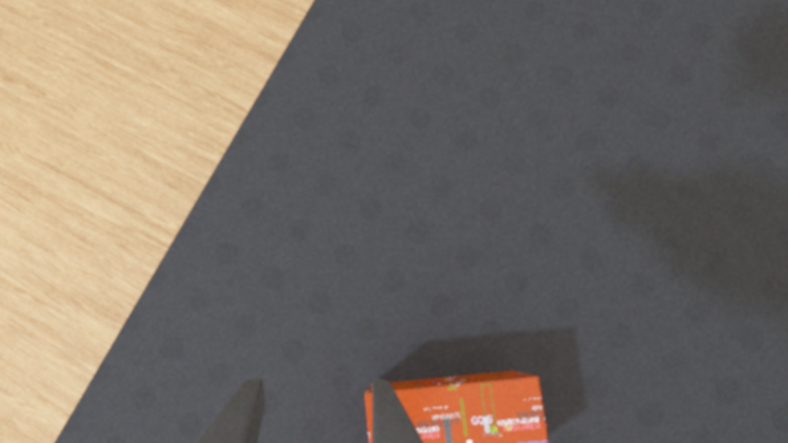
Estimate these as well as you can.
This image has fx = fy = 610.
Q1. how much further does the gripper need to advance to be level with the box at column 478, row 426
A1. 14.9 cm

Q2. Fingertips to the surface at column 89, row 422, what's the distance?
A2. 35.4 cm

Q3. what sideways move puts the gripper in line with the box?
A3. 6.8 cm to the right

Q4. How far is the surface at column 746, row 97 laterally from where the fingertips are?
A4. 27.2 cm to the right

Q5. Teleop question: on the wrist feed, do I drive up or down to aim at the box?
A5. Down

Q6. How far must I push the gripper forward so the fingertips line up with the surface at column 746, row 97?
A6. 33.3 cm

